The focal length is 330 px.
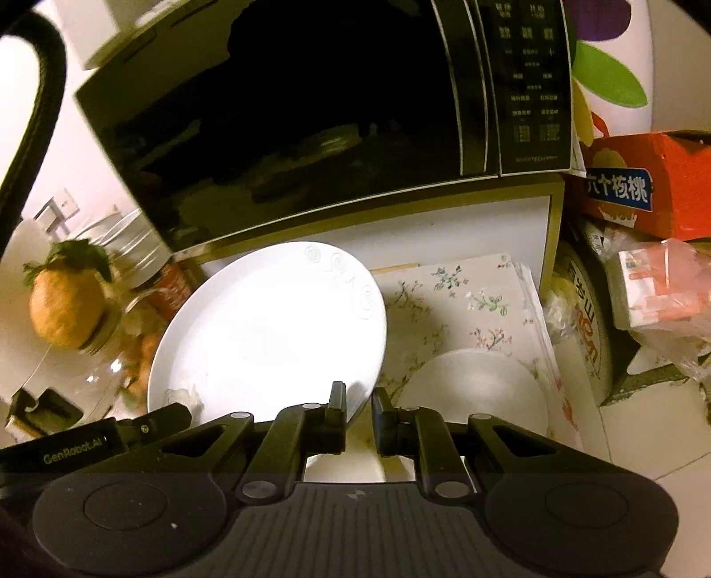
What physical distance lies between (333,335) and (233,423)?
10.5cm

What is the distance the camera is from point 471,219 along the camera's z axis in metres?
0.36

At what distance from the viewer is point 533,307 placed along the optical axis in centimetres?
30.9

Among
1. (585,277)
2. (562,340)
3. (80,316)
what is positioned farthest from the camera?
(562,340)

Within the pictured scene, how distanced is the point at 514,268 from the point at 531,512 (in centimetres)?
33.8

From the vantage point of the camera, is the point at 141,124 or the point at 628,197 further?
the point at 628,197

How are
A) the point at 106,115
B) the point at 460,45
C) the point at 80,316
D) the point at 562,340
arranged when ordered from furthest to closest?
the point at 562,340 > the point at 80,316 > the point at 106,115 > the point at 460,45

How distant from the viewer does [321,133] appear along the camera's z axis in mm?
241

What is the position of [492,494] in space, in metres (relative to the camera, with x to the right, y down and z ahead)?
(0.025, 0.034, 0.052)

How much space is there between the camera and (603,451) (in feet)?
1.42

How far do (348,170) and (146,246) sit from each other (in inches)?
10.74

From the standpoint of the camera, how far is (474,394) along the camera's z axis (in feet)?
0.80

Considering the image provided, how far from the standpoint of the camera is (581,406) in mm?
504

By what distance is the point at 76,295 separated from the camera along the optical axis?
250mm

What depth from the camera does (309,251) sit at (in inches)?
8.22

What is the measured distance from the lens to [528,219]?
13.76 inches

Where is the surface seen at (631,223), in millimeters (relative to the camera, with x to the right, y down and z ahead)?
(393, -129, 339)

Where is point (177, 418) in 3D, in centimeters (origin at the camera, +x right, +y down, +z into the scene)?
(-11.3, 6.6, 17.7)

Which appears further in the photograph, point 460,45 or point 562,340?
point 562,340

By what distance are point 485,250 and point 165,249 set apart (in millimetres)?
412

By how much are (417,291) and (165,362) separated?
10.67 inches

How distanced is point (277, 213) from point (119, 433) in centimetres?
24.5

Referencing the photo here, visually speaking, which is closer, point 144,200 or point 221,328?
point 221,328
